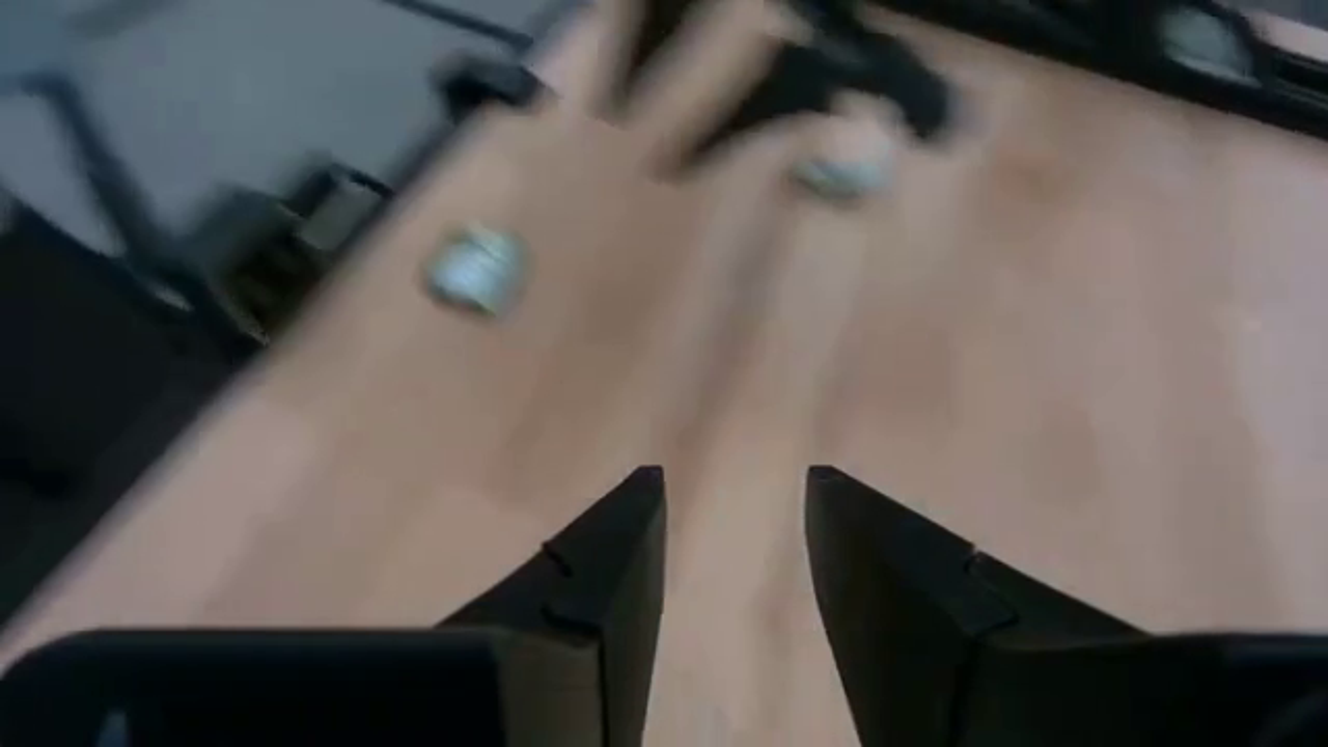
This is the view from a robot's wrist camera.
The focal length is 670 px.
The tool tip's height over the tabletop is 5.5 in.
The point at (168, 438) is 0.0 in above the tabletop.
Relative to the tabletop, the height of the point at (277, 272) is 1.2 in.
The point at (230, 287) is 1.6 in above the tabletop.
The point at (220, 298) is 1.6 in above the tabletop.
